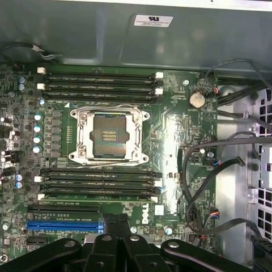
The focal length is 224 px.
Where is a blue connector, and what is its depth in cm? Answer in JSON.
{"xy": [63, 225], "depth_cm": 28.4}
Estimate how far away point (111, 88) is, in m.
0.30
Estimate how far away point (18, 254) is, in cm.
29.1
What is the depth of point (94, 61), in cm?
29.1
